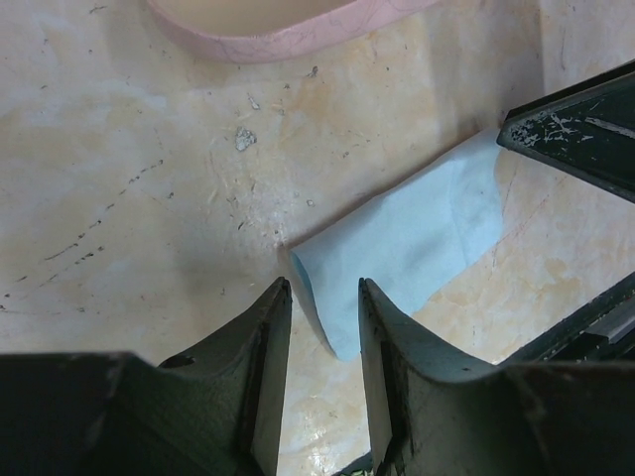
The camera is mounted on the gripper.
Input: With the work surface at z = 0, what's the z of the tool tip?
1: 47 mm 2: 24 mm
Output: 2
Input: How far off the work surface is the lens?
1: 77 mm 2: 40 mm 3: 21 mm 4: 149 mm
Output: 4
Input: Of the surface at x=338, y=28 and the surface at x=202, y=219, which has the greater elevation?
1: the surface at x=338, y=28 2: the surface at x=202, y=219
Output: 1
